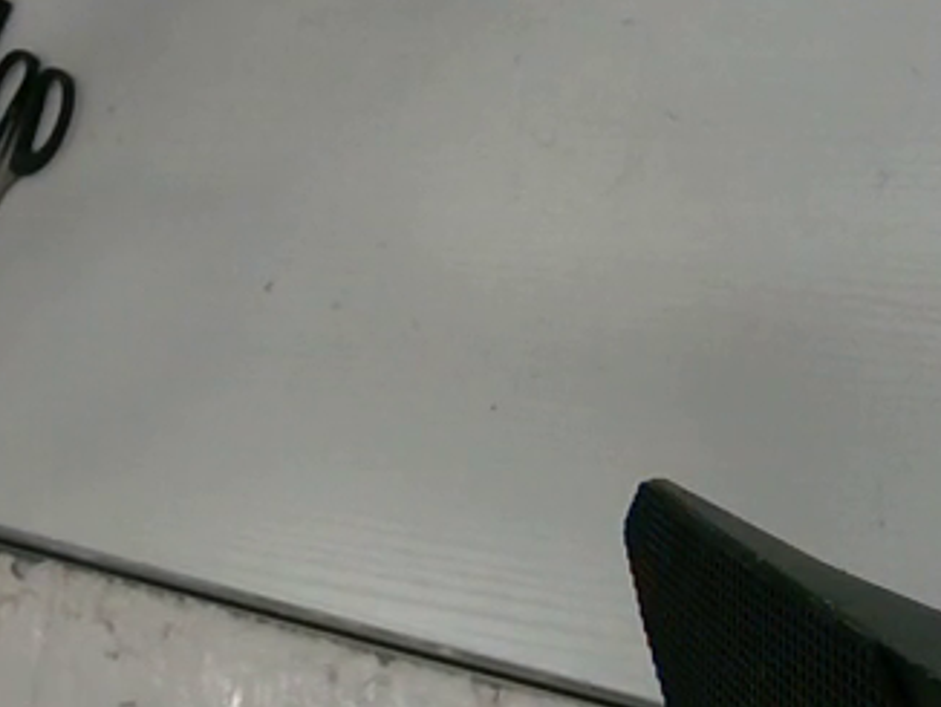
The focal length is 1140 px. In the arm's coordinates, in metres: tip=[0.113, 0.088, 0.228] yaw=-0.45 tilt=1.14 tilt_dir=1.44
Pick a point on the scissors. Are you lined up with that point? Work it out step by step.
Scissors: at (15, 99)
Going straight down, the gripper lands at: (731, 512)
Offset right in the image ≈ -0.302 m
Offset up in the image ≈ 0.192 m
Image right, in the arm's axes = (cos(yaw), sin(yaw)) = (cos(-0.45), sin(-0.45)) = (0.900, -0.435)
Image up, in the arm's axes = (-sin(yaw), cos(yaw)) = (0.435, 0.900)
Move = offset right · image right + offset up · image up = -0.302 · (0.900, -0.435) + 0.192 · (0.435, 0.900) = (-0.188, 0.304) m
New position = tip + move = (0.113, 0.088) + (-0.188, 0.304) = (-0.075, 0.392) m
Length of the move = √((-0.188)² + 0.304²) = 0.357 m
Lined up (within 0.02 m)? 0.357 ≥ 0.02, so no
